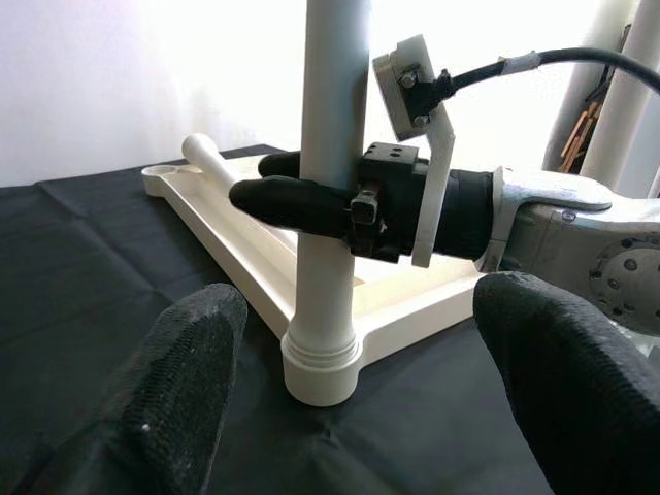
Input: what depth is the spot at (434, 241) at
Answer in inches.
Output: That's 7.9 inches.
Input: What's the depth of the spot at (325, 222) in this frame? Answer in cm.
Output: I'd estimate 20.8 centimeters.
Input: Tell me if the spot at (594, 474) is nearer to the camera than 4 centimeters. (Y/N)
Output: N
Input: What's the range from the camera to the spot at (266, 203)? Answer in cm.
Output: Close to 21.3 centimeters.
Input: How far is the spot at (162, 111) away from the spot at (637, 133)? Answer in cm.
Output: Roughly 74.2 centimeters in a straight line.
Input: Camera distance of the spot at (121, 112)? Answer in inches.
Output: Depth: 28.9 inches.
